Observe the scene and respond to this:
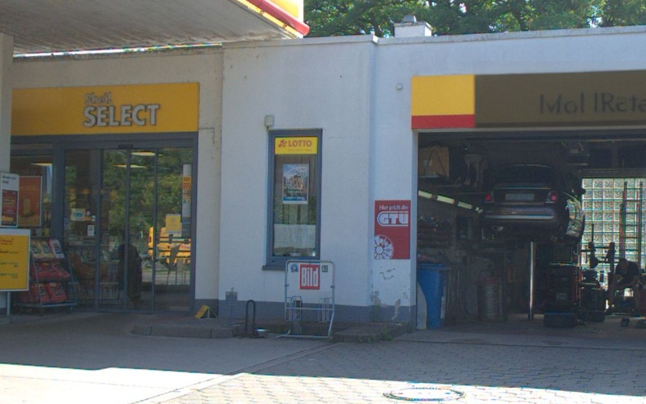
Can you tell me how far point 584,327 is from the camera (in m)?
16.5

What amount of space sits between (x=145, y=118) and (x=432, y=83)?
5131 millimetres

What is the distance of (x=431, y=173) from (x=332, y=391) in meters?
7.81

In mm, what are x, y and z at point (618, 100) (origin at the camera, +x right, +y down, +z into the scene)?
(4459, -1460, 14291)

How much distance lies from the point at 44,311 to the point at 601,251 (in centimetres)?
1310

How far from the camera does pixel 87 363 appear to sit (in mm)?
11572

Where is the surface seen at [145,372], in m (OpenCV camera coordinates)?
(-1.98, 1.81, 10.87)

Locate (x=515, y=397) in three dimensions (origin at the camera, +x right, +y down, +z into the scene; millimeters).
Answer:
(1827, 1765, 9026)

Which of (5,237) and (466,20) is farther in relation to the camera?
(466,20)

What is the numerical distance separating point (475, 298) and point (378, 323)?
585cm

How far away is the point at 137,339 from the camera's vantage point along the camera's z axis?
14.4 metres

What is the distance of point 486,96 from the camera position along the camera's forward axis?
14987mm

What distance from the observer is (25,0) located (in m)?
14.3

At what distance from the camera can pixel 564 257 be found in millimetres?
22102

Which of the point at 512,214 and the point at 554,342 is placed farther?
the point at 512,214

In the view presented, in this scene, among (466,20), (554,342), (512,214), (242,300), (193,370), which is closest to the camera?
(193,370)

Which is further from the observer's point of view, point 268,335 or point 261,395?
point 268,335

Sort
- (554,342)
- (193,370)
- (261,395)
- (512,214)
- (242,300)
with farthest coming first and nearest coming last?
(512,214), (242,300), (554,342), (193,370), (261,395)

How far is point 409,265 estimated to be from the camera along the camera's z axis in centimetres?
1538

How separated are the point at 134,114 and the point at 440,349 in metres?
7.29

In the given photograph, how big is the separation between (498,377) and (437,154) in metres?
6.90

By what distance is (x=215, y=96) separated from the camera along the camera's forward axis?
16.7 meters

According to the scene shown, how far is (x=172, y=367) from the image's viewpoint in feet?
37.0
